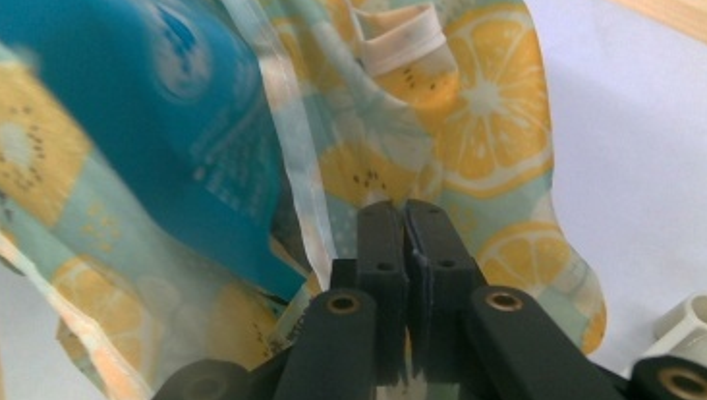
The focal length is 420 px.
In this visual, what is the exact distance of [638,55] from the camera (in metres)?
0.286

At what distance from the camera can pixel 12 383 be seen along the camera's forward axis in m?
0.274

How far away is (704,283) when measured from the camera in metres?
0.206

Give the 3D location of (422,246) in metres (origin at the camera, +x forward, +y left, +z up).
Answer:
(0.087, -0.014, -0.010)

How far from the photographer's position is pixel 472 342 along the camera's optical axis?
2.55 inches

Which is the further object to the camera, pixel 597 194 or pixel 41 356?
pixel 41 356

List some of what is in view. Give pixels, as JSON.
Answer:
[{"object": "pouch", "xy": [145, 105]}]

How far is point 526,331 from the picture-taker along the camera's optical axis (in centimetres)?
5.9

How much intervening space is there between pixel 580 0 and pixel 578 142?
138mm

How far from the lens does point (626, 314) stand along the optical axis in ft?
0.680

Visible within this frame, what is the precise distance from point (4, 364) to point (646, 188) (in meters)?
0.423

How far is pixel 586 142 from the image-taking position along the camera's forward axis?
0.261 m

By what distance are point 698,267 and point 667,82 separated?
129 millimetres

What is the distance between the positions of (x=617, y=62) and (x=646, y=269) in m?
0.151

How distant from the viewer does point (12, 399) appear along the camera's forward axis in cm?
26.9

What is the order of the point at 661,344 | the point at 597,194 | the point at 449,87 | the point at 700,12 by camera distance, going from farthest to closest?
the point at 700,12 > the point at 597,194 > the point at 661,344 > the point at 449,87

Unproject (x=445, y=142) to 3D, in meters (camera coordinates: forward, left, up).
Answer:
(0.140, -0.031, 0.019)

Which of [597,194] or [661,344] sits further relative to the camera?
[597,194]
